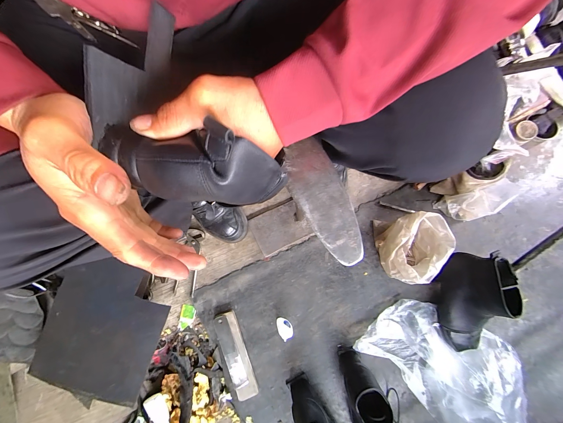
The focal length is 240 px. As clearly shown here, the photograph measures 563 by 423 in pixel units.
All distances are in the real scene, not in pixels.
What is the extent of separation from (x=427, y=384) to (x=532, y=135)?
604mm

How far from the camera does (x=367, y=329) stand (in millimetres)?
548

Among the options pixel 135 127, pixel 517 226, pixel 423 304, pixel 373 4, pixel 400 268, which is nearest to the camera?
pixel 373 4

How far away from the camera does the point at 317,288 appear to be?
0.57 metres

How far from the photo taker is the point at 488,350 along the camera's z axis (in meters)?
0.49

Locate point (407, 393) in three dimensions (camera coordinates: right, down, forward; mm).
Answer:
(276, 397, 531)

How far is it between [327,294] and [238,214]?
0.915 feet

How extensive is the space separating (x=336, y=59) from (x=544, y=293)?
784 millimetres

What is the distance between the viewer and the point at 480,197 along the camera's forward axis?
1.756 ft

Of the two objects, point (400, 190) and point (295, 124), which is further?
point (400, 190)

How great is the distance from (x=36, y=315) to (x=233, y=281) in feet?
1.34

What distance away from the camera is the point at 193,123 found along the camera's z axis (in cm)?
17.0

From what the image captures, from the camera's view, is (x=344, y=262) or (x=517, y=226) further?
(x=517, y=226)

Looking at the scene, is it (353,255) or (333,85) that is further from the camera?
(353,255)

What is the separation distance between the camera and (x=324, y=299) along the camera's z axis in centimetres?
56.2

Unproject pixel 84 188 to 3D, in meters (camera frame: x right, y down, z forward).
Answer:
(-0.115, -0.013, 0.141)

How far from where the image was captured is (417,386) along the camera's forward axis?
511 millimetres

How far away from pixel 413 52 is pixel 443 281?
521mm

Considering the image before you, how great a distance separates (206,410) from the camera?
0.52 meters

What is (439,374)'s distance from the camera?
48.8cm

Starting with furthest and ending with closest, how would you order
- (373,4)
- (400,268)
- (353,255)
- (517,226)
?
1. (517,226)
2. (400,268)
3. (353,255)
4. (373,4)

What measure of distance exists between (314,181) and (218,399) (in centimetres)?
54.2

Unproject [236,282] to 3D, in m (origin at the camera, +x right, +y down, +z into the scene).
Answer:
(-0.107, 0.169, 0.581)
